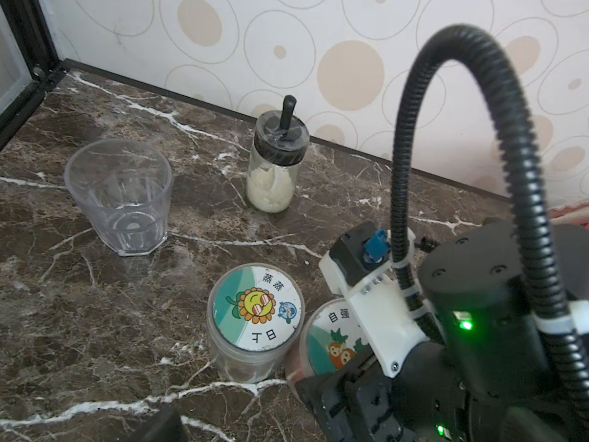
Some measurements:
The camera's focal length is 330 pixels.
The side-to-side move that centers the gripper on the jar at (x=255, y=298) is 7.6 cm to the left.
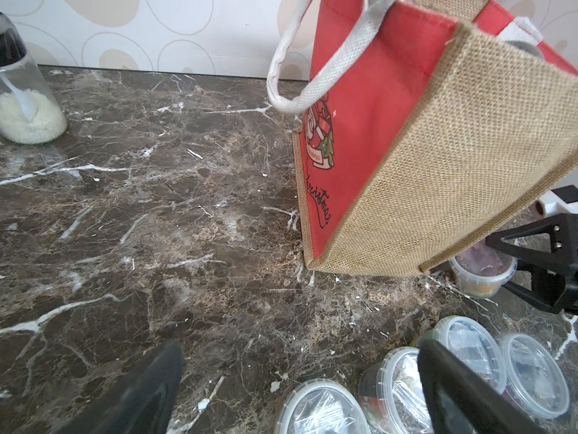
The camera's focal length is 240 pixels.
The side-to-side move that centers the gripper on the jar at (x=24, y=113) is 30.7 cm to the left.
